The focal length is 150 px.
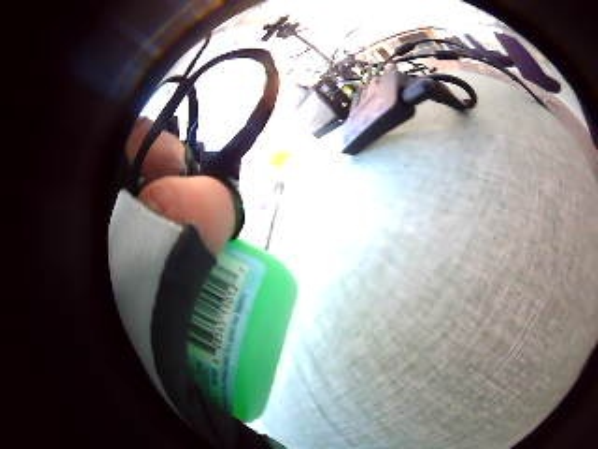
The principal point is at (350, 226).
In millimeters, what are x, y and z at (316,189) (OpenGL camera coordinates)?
(-40, 44, -177)

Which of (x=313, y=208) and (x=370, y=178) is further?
(x=313, y=208)

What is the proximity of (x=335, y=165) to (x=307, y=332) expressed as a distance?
17.3 centimetres

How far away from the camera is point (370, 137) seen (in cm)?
11.2

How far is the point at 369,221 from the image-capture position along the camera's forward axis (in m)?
0.095

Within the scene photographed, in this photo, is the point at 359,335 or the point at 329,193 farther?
the point at 329,193

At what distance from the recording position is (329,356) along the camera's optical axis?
2.54 inches

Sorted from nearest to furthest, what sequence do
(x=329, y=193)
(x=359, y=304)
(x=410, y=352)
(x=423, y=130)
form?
1. (x=410, y=352)
2. (x=359, y=304)
3. (x=423, y=130)
4. (x=329, y=193)

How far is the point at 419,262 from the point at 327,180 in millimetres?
139

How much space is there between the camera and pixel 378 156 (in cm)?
12.4

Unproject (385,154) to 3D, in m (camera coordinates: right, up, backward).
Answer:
(0.030, 0.060, -0.117)

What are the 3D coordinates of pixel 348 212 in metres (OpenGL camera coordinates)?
(-0.002, 0.011, -0.115)

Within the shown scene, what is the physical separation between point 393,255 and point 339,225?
53 mm

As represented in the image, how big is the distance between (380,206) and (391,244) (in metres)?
0.028

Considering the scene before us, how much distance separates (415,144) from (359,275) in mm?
99

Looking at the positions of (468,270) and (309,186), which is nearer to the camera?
(468,270)

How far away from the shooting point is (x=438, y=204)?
2.59 inches

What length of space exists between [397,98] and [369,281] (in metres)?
0.105

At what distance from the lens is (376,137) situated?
0.111 meters

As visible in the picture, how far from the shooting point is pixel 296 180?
0.268m

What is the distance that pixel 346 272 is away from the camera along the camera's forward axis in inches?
3.47

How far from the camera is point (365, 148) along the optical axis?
0.488ft

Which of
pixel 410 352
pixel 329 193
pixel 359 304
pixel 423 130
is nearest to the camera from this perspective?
pixel 410 352
